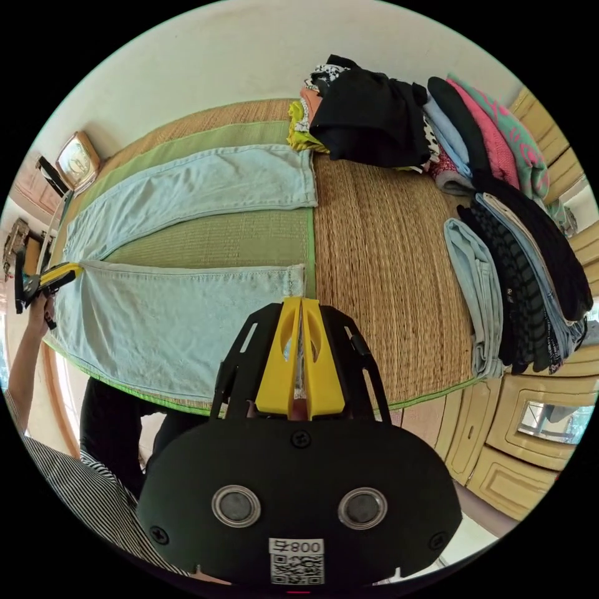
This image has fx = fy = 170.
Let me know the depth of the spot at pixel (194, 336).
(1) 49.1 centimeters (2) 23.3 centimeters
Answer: 2
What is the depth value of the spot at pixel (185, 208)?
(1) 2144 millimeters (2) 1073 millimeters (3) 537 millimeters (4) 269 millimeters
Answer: 4
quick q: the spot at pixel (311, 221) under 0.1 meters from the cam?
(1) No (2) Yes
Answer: 1
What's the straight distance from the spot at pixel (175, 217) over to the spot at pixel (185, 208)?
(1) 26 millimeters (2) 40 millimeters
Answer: 1
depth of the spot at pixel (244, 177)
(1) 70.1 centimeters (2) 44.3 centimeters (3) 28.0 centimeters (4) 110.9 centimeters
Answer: 3
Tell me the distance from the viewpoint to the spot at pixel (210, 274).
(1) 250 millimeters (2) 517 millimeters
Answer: 1
